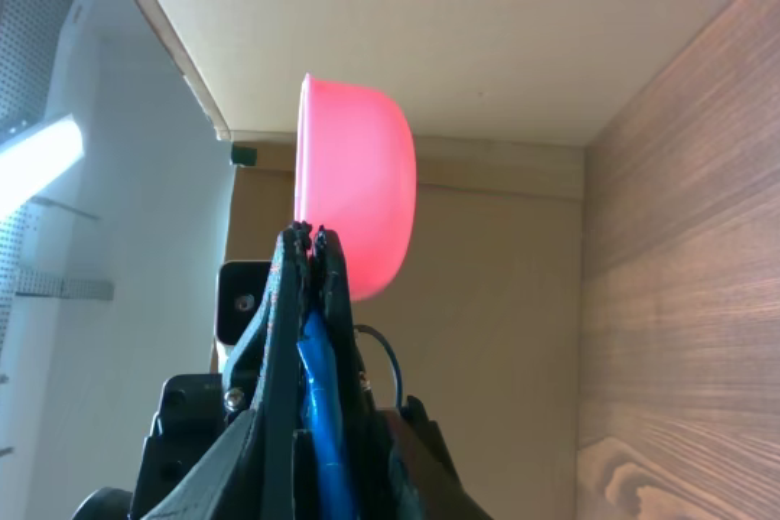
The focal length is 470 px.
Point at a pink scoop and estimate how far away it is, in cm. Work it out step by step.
Position in the image: (357, 161)
Edges: (350, 290), (360, 87)
Apparent span = sqrt((360 - 350)^2 + (290 - 87)^2) = 203 px
Physical span ≈ 6.0 cm
Depth = focal length * physical span / apparent span = 470 * 6.0 / 203 = 13.9 cm
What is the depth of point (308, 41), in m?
0.730
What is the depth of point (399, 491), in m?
0.070
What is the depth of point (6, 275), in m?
2.346
